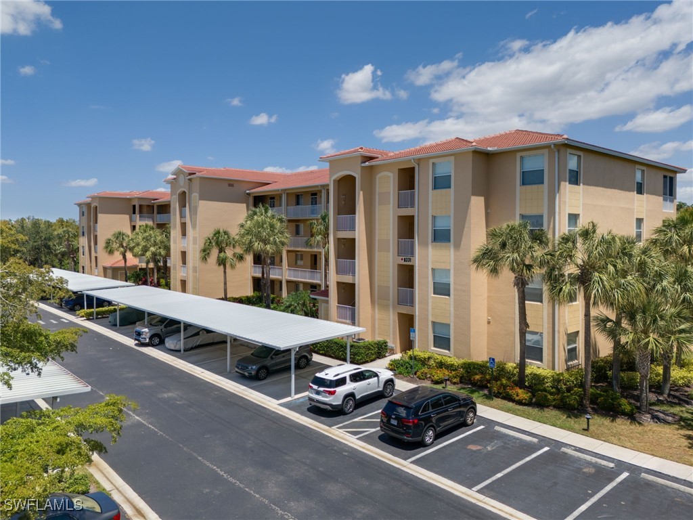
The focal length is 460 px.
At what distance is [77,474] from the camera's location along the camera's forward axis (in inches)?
472

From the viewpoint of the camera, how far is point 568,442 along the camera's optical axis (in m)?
15.7

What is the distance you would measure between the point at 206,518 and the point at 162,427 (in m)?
6.49

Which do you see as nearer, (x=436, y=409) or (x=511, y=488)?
(x=511, y=488)

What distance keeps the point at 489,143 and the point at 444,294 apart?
27.8 feet

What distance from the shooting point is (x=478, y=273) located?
78.1ft

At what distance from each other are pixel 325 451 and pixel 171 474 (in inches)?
183

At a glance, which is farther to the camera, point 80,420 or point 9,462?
point 80,420

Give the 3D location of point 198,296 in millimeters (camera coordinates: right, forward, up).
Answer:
(-11788, 36531, -2940)

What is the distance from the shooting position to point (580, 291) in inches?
741

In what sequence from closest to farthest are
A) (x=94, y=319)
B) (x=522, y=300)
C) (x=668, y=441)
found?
(x=668, y=441) → (x=522, y=300) → (x=94, y=319)

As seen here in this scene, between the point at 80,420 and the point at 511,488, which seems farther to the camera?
the point at 511,488

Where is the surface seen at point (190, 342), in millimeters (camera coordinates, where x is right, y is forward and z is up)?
(-9787, 28750, -5201)

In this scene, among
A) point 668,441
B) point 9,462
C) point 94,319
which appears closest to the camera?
point 9,462

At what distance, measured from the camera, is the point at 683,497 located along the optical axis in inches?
482

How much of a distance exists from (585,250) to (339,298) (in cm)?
1649

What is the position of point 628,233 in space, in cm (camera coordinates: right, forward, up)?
(1657, 2694, 153)

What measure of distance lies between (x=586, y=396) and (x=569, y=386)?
1996 mm

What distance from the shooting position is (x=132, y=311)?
3772cm

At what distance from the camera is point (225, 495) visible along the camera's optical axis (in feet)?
39.8

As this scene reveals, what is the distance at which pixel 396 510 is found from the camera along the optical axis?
1154 cm

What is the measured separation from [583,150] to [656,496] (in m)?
16.2

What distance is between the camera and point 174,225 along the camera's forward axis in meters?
47.1
